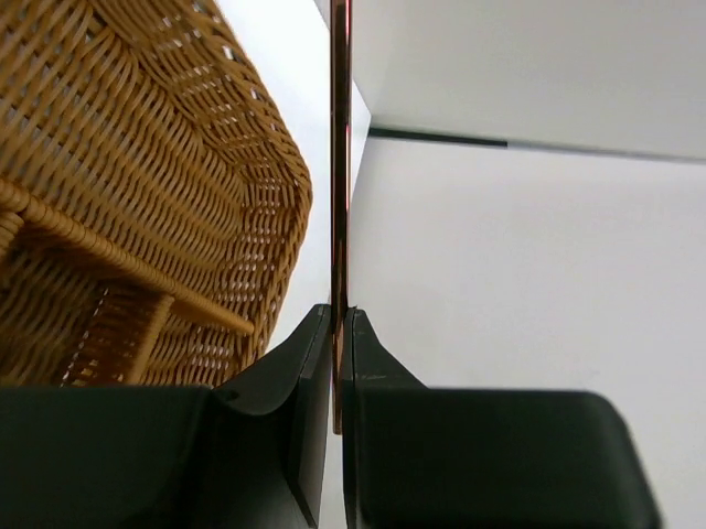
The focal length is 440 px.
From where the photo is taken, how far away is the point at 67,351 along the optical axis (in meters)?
0.219

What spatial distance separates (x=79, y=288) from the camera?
0.221 m

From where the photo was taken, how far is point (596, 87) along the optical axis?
436 mm

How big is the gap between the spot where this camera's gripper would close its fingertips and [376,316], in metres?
0.439

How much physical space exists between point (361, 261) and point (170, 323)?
0.348 m

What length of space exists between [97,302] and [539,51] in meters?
0.428

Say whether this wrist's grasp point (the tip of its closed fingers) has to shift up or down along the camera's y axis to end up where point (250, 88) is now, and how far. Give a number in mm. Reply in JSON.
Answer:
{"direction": "up", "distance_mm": 123}

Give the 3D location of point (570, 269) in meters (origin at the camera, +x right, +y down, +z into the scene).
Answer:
(0.264, 0.001, 0.522)

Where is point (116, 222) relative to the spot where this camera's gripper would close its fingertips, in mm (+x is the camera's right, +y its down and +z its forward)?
(-126, -43, 91)

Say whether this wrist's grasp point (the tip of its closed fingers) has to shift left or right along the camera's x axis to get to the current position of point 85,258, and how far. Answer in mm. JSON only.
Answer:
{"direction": "left", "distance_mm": 112}

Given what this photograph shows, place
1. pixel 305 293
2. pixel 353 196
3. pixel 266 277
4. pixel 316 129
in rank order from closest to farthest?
pixel 266 277, pixel 316 129, pixel 305 293, pixel 353 196

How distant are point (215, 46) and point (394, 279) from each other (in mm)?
406

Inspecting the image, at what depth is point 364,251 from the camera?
0.610 m

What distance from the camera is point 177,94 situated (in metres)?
0.256

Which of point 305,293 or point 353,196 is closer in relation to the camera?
point 305,293

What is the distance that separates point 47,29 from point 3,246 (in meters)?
0.109

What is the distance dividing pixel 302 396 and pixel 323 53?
17.12 inches

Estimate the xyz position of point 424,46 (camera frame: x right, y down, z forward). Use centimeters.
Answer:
(7.5, -23.3, 45.2)

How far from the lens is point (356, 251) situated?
613mm

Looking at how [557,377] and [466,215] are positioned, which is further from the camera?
[466,215]

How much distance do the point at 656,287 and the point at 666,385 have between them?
108 millimetres

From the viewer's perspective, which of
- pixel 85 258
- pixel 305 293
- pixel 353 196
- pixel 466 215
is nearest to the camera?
pixel 85 258

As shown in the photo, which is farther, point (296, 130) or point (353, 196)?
point (353, 196)

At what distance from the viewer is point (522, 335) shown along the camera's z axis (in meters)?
0.524

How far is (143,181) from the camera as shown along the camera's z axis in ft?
0.829

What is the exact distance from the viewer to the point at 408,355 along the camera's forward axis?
1.841 feet

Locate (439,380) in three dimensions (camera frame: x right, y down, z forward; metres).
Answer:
(0.108, 0.141, 0.543)
